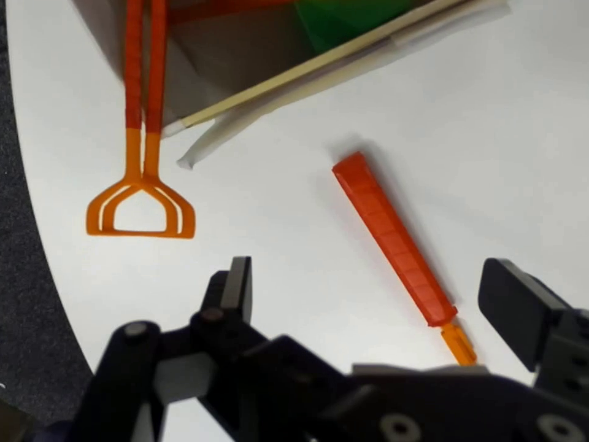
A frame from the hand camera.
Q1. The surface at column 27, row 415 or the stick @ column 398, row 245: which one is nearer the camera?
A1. It's the stick @ column 398, row 245.

